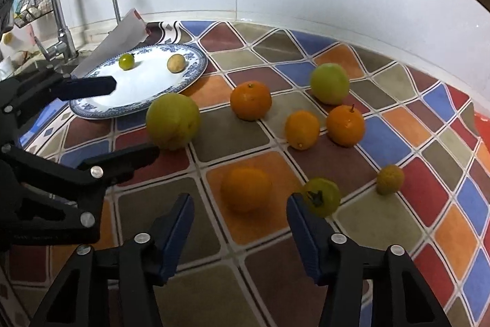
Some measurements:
Q1. The blurred orange at pixel [245, 189]: how wide? Give it in cm.
A1. 3.7 cm

Q2. So how far away from us is the blurred orange at pixel [245, 189] in this picture? Give it in cm.
A2. 13.5 cm

